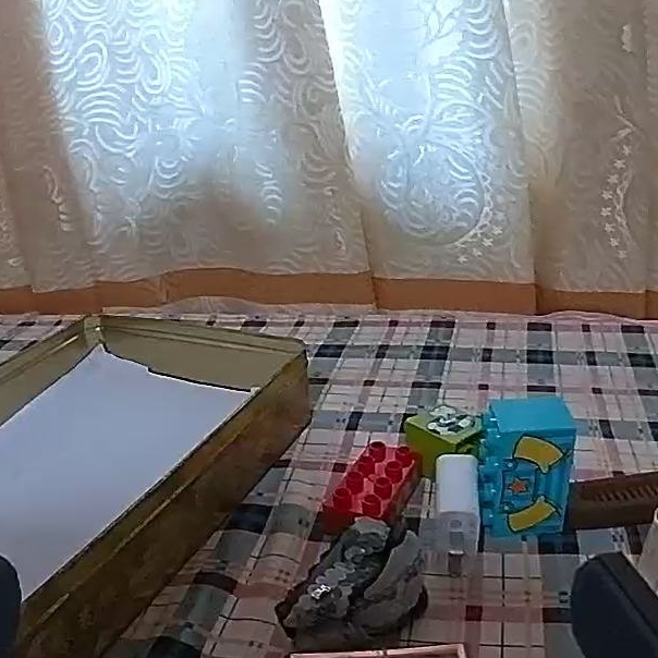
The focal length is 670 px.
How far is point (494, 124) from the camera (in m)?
0.500
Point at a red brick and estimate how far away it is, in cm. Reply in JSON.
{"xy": [374, 480], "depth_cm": 35.0}
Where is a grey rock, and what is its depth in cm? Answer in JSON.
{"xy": [360, 584], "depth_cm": 26.0}
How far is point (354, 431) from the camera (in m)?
0.427
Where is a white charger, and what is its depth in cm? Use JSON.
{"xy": [458, 502], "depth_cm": 29.3}
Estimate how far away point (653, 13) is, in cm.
42.0
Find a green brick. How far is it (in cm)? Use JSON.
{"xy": [439, 428], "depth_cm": 36.3}
